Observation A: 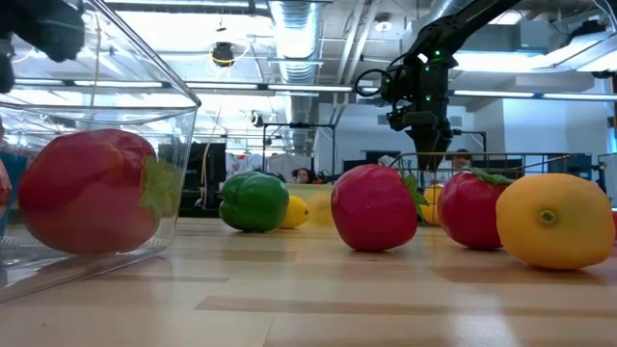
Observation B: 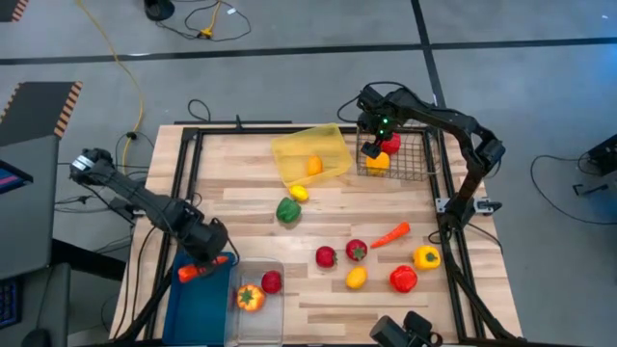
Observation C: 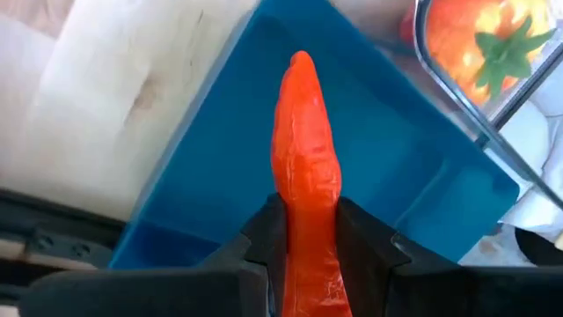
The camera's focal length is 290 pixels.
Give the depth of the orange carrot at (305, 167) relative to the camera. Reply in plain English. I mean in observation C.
97 millimeters from the camera.

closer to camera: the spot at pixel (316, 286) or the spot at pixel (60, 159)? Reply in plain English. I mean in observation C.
It's the spot at pixel (316, 286).

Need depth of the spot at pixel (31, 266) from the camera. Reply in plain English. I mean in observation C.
It's roughly 188 millimeters from the lens.

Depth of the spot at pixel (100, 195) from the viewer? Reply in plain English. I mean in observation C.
Maybe 197 millimeters.

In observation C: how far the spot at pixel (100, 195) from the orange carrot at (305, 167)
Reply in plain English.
About 169 millimeters, straight-line.

